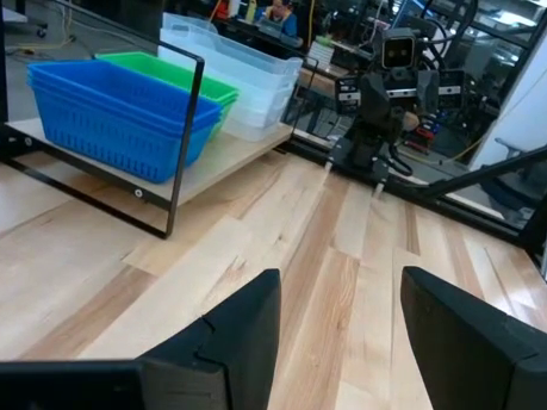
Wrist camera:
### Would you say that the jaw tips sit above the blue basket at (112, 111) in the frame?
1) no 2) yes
1) no

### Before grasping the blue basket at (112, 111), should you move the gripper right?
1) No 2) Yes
1) No

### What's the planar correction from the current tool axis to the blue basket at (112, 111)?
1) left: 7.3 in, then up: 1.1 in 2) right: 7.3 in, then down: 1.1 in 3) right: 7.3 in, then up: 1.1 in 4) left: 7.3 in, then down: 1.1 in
1) left: 7.3 in, then up: 1.1 in

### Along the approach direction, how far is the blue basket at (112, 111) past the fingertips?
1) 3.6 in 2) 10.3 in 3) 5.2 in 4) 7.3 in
2) 10.3 in

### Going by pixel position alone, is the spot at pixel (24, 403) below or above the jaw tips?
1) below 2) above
1) below

